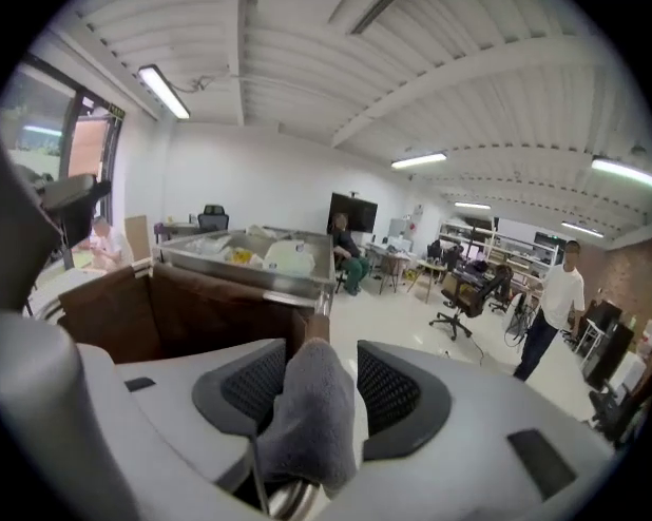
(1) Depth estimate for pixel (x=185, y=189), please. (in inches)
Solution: About 87.0 in
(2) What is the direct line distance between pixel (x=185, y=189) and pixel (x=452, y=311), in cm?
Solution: About 564.5 cm
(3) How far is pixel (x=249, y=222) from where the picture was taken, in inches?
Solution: About 115.6 in
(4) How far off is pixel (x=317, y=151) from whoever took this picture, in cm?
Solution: About 297.8 cm
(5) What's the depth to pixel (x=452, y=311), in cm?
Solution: About 262.3 cm
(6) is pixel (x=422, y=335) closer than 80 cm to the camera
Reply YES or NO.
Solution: NO
